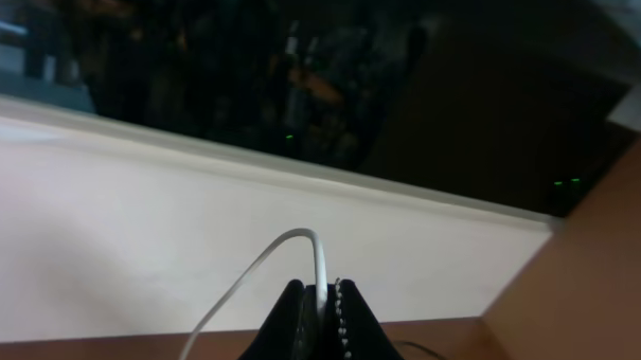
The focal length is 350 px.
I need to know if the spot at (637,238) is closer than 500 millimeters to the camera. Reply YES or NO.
NO
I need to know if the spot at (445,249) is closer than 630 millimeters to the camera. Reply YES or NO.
NO
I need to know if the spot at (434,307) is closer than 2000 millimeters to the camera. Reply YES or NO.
YES
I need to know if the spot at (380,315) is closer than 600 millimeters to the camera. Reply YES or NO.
NO
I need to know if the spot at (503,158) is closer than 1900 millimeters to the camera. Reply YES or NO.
YES
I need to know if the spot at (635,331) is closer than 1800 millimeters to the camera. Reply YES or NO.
YES
